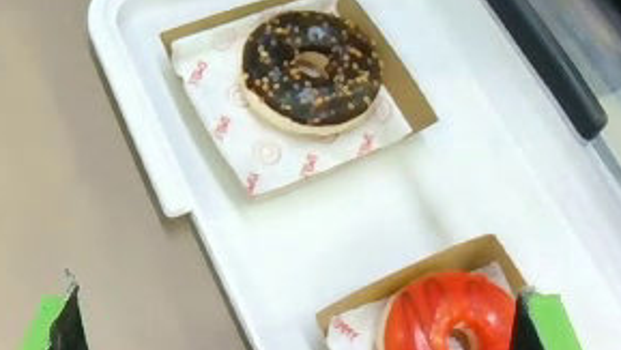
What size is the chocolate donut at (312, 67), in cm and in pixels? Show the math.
Physical size ≈ 9.0 cm
Edge pixels: (243, 73), (379, 73)
Size in the image = 379 - 243 = 136 px
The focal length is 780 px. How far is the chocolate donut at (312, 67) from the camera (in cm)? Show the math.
Distance = focal length × physical size / size in the image = 780 × 9.0 / 136 = 51.6 cm
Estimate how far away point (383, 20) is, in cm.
57.4
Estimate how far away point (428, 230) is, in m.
0.489
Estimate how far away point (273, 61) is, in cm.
50.2
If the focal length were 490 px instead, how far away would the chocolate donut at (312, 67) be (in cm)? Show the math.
Distance = focal length × physical size / size in the image = 490 × 9.0 / 136 = 32.4 cm
